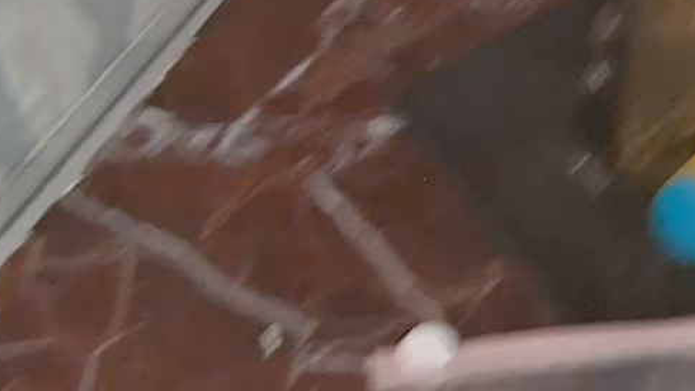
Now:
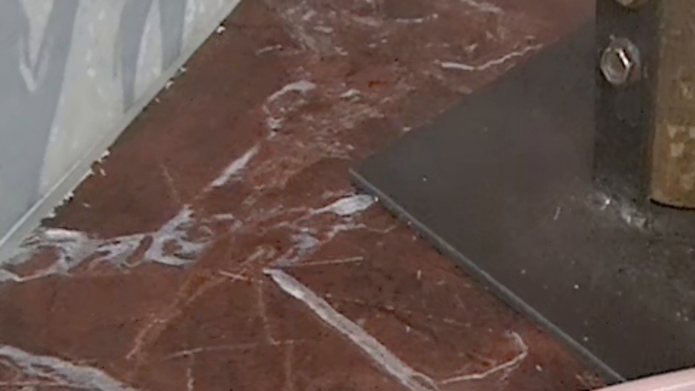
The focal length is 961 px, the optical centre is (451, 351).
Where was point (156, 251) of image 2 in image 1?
[227, 146]
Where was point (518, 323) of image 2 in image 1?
[499, 252]
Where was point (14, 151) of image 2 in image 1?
[110, 6]
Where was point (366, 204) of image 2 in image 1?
[394, 128]
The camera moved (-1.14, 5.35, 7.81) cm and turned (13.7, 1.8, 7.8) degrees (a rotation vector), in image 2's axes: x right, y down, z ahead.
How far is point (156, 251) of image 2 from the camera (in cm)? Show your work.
Same point in image 1: (227, 146)
Lens distortion: small, but non-square pixels can throw off triangulation
Depth ≈ 27.5 cm
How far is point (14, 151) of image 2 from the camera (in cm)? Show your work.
Same point in image 1: (110, 6)
Lens distortion: small, but non-square pixels can throw off triangulation
Depth ≈ 36.0 cm
